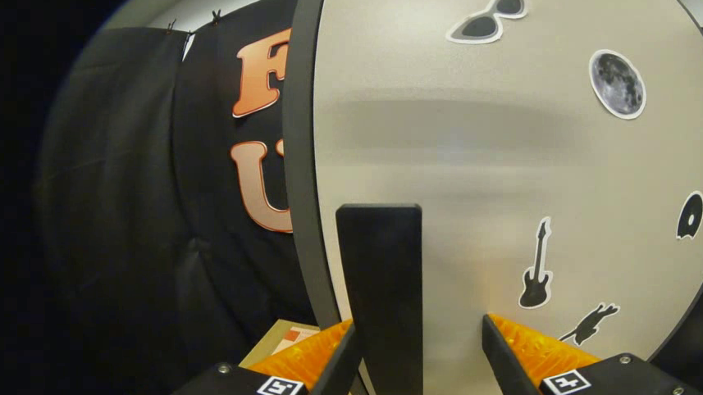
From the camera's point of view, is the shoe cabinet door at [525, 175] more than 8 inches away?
No
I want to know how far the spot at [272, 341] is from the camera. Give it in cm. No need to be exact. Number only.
57
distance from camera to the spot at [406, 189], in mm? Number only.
122
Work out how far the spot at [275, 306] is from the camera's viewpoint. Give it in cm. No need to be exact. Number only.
76
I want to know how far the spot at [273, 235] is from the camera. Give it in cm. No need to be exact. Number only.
69
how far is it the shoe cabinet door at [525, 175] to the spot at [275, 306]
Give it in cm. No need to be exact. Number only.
83
